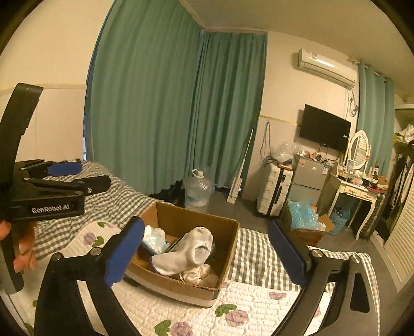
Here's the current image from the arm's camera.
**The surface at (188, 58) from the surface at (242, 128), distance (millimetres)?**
1178 millimetres

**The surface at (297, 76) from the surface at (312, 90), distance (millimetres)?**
269 millimetres

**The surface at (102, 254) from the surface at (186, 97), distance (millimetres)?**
2098 millimetres

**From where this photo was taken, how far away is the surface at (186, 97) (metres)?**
1.89 metres

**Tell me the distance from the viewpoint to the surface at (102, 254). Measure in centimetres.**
6 centimetres

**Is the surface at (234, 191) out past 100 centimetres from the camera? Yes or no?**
Yes

